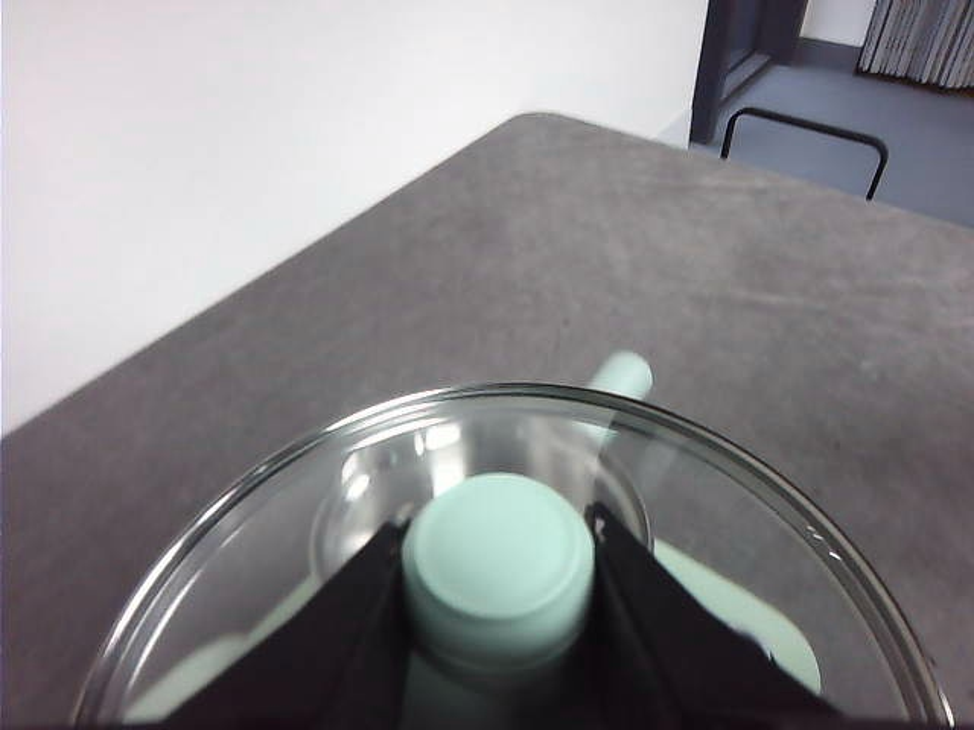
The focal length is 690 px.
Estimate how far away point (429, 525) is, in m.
0.11
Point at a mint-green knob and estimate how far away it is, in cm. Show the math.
Pixel: (498, 554)
Opposite edges: (498, 473), (498, 674)
Apparent span = 674 - 473 = 201 px
True span ~ 3.0 cm
Depth = focal length * true span / apparent span = 690 * 3.0 / 201 = 10.3 cm
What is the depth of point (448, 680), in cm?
10.2
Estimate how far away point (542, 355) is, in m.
0.60
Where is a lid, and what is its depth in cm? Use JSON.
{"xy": [738, 536], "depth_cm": 16.6}
